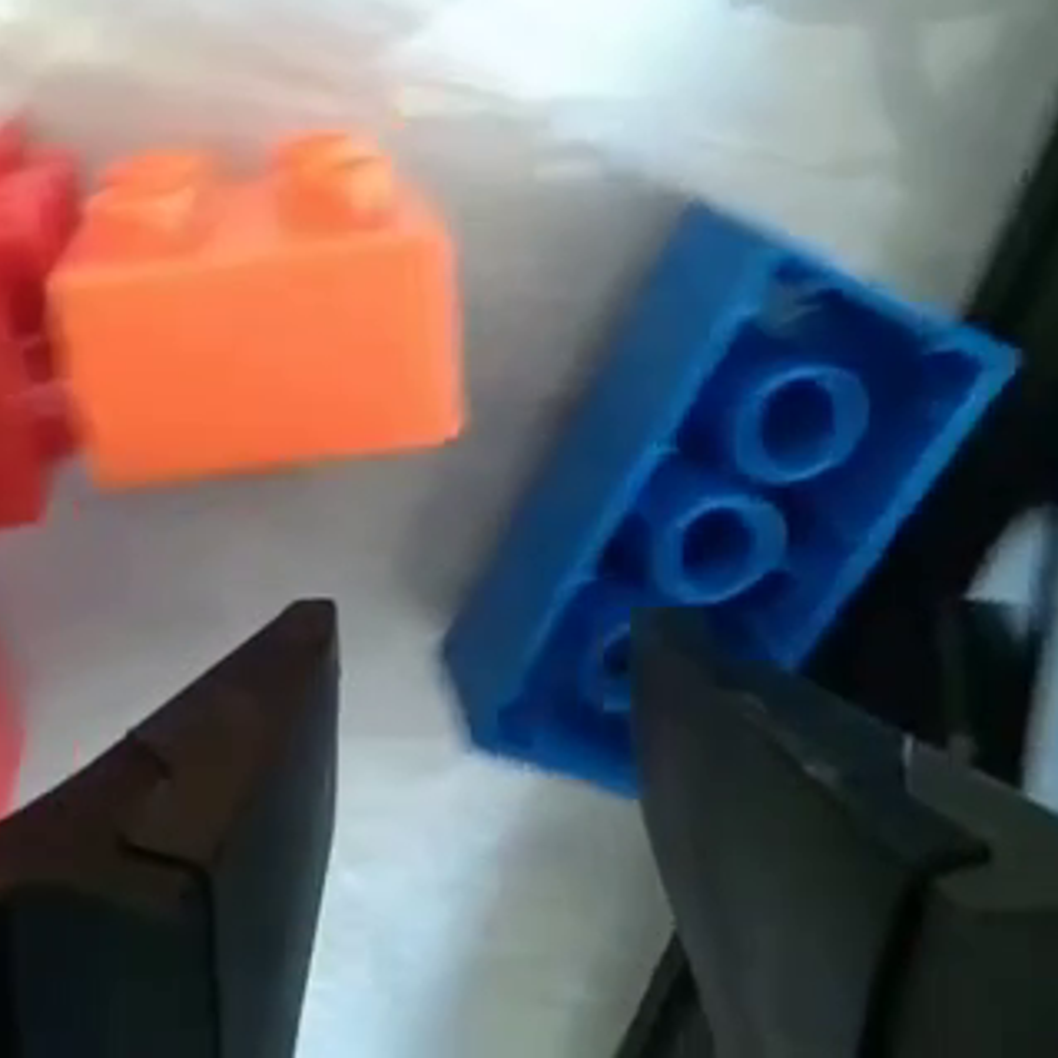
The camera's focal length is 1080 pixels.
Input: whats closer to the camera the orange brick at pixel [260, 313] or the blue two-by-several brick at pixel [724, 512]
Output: Between the orange brick at pixel [260, 313] and the blue two-by-several brick at pixel [724, 512], the one more in the foreground is the orange brick.
